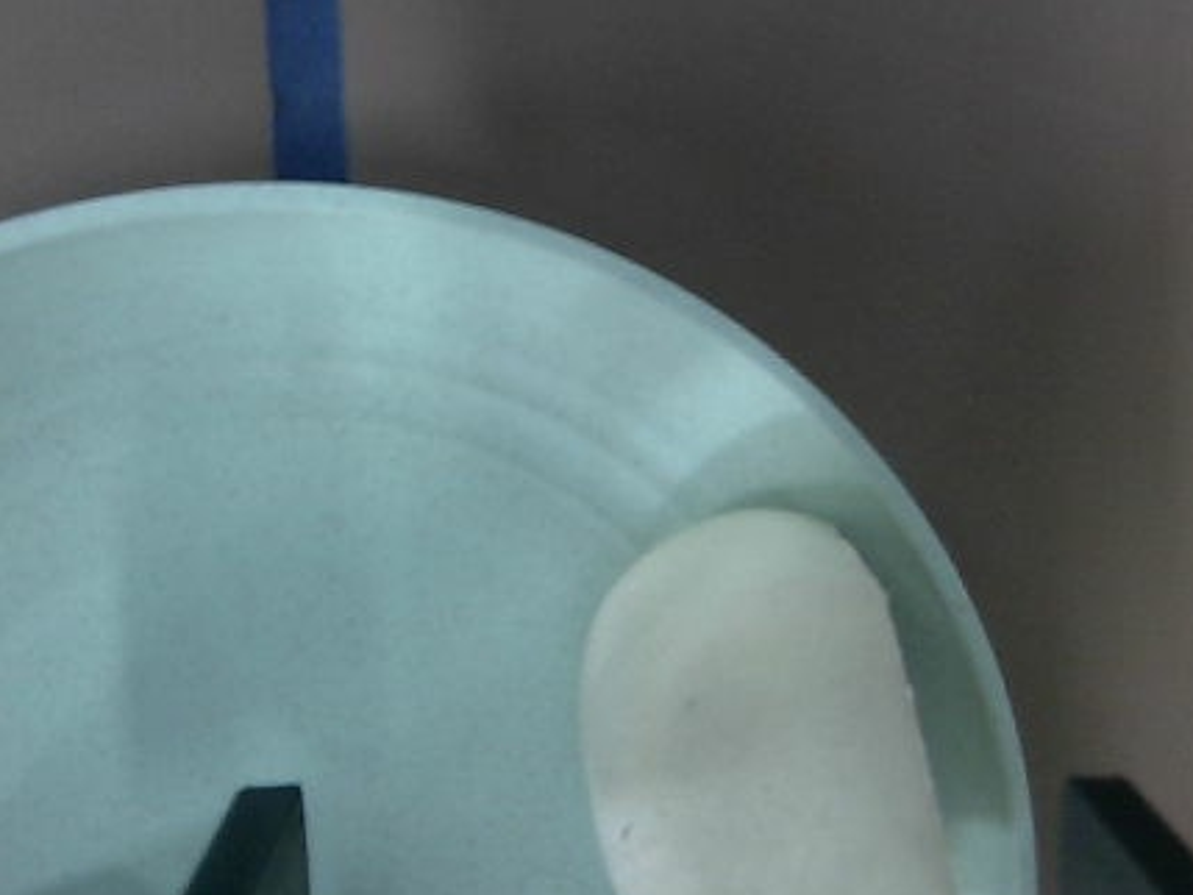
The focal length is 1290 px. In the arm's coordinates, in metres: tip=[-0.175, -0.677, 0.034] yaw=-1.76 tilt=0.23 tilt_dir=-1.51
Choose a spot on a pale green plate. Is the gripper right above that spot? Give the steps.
Pale green plate: pixel (143, 504)
Going straight down, the gripper lands at: (674, 816)
Error right in the image ≈ -0.064 m
Error up in the image ≈ 0.038 m
Image right, in the arm's axes = (cos(yaw), sin(yaw)) = (cos(-1.76), sin(-1.76)) = (-0.188, -0.982)
Image up, in the arm's axes = (-sin(yaw), cos(yaw)) = (0.982, -0.188)
Move = error right * image right + error up * image up = -0.064 * (-0.188, -0.982) + 0.038 * (0.982, -0.188) = (0.049, 0.056) m
Goal = tip + move = (-0.175, -0.677) + (0.049, 0.056) = (-0.126, -0.621) m
Length of the move = sqrt(0.049^2 + 0.056^2) = 0.074 m
Lined up (within 0.02 m)? 0.074 >= 0.02, so no
